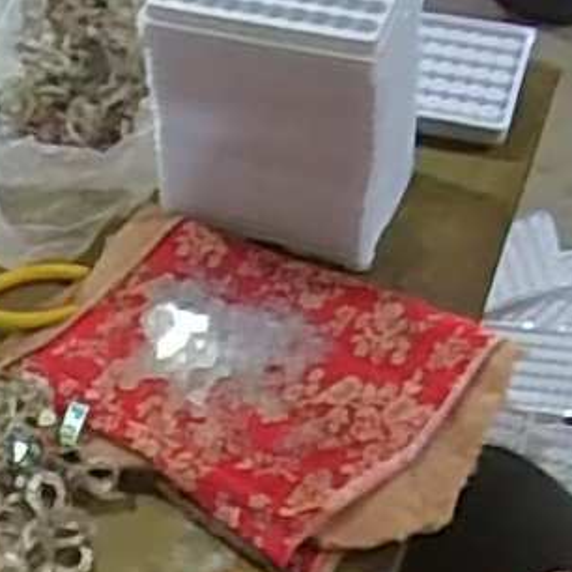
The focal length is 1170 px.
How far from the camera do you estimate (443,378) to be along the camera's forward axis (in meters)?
0.60

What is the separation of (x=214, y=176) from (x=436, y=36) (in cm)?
19.5

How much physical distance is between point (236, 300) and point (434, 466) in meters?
0.15

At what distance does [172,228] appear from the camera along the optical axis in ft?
2.19

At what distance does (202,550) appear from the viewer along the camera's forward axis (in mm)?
550

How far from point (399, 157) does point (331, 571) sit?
0.22 meters

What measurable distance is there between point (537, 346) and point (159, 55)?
0.61 m

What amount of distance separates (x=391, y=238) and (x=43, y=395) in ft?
0.73

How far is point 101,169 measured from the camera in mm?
678

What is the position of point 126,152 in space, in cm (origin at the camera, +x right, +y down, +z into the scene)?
(-9.3, -7.7, 68.2)

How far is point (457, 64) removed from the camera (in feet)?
2.46

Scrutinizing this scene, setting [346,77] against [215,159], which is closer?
[346,77]

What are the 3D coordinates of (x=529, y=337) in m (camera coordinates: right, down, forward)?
(0.225, 0.049, 1.124)

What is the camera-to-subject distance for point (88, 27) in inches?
30.24

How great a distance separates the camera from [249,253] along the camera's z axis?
662 mm

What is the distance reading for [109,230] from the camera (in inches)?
27.05

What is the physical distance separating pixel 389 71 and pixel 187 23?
10.1 cm

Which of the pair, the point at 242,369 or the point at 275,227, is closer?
the point at 242,369

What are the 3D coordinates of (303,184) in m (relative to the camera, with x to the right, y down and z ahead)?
(0.009, -0.054, 0.643)

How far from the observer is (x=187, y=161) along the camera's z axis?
2.163 ft
